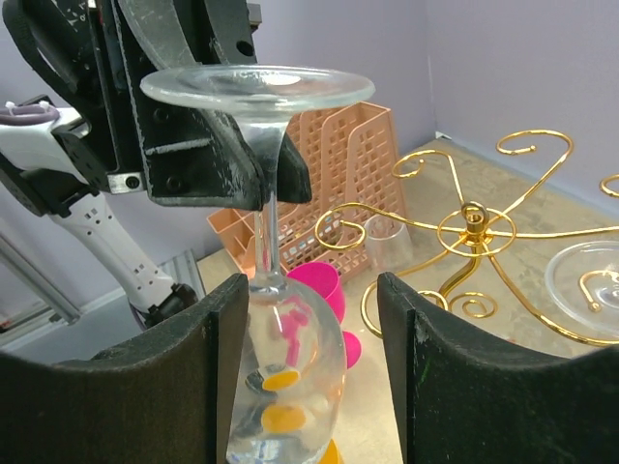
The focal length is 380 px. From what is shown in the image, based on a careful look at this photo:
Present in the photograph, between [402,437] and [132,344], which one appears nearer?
[132,344]

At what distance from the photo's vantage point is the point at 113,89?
0.555 feet

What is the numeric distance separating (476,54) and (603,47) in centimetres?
26.8

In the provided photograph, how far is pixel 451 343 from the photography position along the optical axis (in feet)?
0.255

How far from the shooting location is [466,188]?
83.1cm

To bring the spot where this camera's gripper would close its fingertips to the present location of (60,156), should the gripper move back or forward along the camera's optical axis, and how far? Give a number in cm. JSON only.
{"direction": "forward", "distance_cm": 20.6}

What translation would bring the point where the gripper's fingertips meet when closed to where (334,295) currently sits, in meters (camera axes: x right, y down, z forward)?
(0.025, 0.060, 0.346)

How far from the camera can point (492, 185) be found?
2.675ft

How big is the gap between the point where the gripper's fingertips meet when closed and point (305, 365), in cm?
3.8

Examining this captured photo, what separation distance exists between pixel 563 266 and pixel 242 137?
0.644 metres

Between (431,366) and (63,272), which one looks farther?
(63,272)

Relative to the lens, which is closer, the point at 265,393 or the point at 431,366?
the point at 431,366

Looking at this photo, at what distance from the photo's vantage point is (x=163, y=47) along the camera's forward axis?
146mm

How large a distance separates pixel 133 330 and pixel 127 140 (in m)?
0.744

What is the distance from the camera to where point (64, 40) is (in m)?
0.212

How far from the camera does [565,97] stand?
0.670 metres

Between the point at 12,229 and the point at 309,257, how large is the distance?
23.73 inches

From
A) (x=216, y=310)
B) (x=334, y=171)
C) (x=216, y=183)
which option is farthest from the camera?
(x=334, y=171)

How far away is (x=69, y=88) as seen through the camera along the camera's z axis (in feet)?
0.759

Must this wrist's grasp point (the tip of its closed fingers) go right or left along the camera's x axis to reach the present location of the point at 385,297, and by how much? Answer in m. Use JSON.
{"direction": "right", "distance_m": 0.025}

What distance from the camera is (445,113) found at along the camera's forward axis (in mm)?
1001

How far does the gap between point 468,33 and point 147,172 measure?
0.846m

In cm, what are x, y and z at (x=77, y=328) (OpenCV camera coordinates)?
(-54.1, 20.7, 85.4)

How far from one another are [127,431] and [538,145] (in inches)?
35.09

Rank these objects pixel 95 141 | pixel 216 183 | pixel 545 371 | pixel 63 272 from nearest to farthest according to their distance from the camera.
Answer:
pixel 545 371 → pixel 216 183 → pixel 95 141 → pixel 63 272

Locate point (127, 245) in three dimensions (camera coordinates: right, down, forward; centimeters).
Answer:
(-27.5, 1.1, 55.1)

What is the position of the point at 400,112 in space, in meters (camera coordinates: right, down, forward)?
(0.224, -0.328, 0.998)
